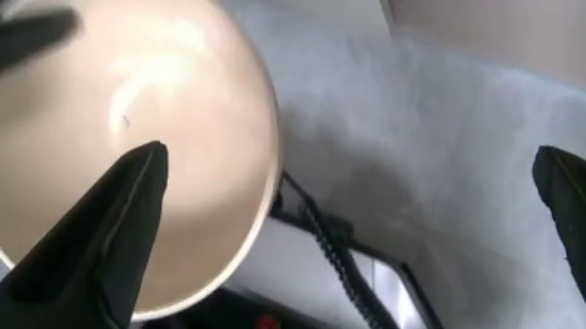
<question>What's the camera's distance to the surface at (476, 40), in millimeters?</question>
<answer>586</answer>
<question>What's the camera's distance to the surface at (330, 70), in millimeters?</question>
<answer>764</answer>
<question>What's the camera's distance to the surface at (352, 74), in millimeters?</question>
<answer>753</answer>
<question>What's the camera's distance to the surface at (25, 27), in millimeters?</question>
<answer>205</answer>
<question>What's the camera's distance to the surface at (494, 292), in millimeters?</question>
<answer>679</answer>
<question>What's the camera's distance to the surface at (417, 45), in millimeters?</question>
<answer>724</answer>
